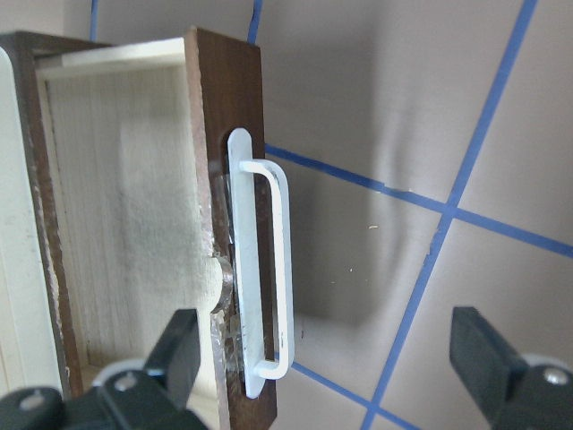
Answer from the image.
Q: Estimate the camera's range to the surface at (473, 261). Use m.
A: 0.377 meters or so.
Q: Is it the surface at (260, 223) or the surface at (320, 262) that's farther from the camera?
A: The surface at (320, 262), it's more distant.
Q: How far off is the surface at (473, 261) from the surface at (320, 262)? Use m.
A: Looks like 0.151 meters.
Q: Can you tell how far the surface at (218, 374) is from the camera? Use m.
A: Approximately 0.297 meters.
